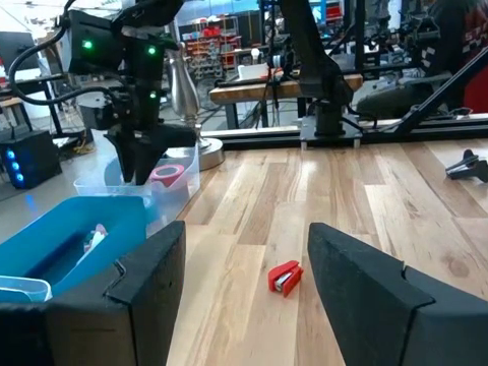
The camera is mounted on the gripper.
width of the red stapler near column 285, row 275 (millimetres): 27
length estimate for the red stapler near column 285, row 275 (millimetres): 43
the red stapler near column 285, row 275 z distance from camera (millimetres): 350
